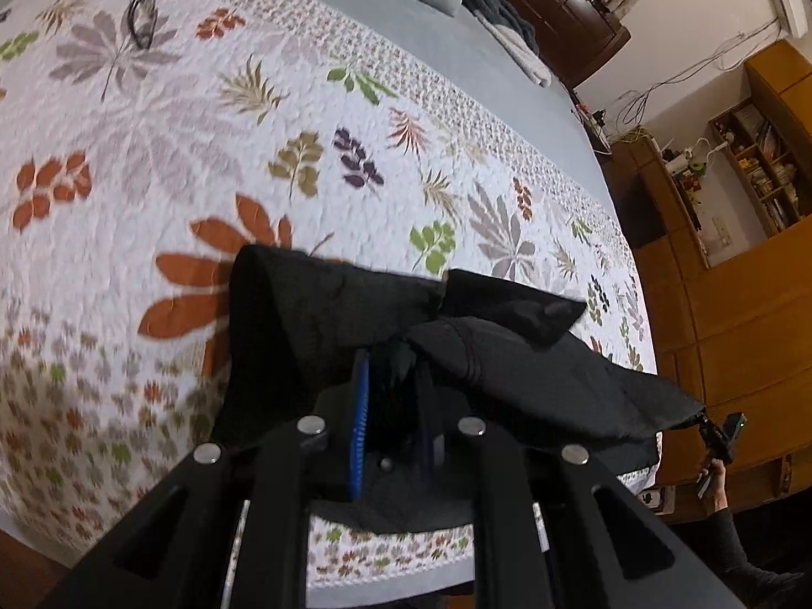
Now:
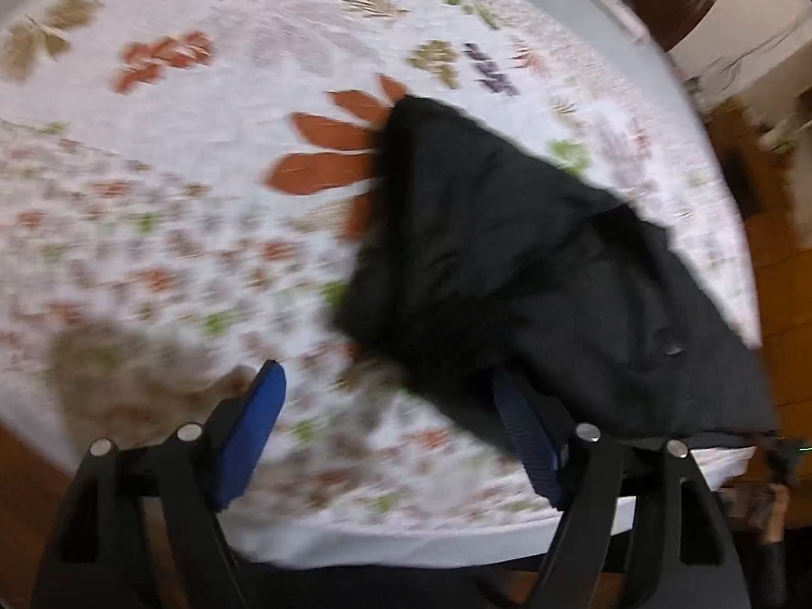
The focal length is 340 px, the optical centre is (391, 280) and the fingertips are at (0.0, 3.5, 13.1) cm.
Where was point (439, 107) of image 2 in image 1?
[278, 252]
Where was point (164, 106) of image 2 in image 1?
[51, 251]
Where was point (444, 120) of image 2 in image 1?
[286, 262]
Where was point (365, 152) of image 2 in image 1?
[221, 288]
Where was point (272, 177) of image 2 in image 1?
[144, 325]
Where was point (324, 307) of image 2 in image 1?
[195, 436]
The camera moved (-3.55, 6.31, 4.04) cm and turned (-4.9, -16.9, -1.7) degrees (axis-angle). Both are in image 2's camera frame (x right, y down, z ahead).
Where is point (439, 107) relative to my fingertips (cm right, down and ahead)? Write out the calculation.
Match in image 1: (278, 252)
Lens distortion: too large to triangulate
Depth ≈ 16.8 cm
Right of the camera ≈ 2.6 cm
Down from the camera ≈ -9.4 cm
From the fingertips = (right, down, depth) − fingertips = (2.6, -9.4, 16.8) − (0.0, 3.5, 13.1) = (2.6, -12.9, 3.7) cm
Between the fingers? no
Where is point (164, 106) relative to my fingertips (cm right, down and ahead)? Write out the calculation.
Match in image 1: (51, 251)
Lens distortion: too large to triangulate
Depth ≈ 14.8 cm
Right of the camera ≈ -13.4 cm
Down from the camera ≈ -10.3 cm
From the fingertips = (right, down, depth) − fingertips = (-13.4, -10.3, 14.8) − (0.0, 3.5, 13.1) = (-13.4, -13.8, 1.7) cm
Between the fingers? no
